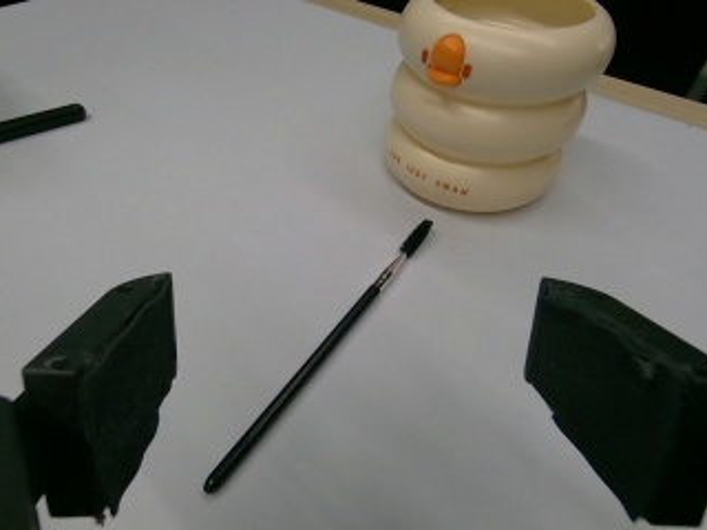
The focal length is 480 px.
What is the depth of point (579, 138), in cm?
32.7
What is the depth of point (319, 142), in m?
0.32
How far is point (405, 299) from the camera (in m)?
0.23
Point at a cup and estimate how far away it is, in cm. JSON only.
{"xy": [496, 102], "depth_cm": 22.0}
